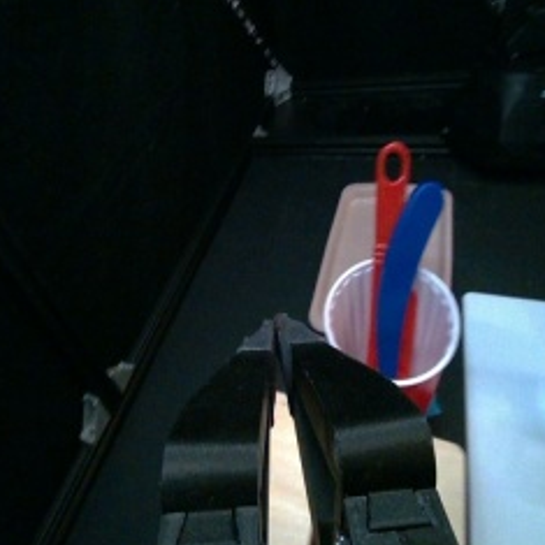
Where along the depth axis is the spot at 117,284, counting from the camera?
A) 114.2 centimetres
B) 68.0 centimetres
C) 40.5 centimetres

C

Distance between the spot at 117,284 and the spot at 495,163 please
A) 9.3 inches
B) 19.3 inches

B

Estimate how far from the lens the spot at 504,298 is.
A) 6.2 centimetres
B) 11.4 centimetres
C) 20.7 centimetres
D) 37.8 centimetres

D

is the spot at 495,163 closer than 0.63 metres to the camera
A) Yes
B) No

A

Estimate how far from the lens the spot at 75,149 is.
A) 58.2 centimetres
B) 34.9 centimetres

B

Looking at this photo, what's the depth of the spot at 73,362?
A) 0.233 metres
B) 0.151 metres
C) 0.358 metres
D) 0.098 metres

C

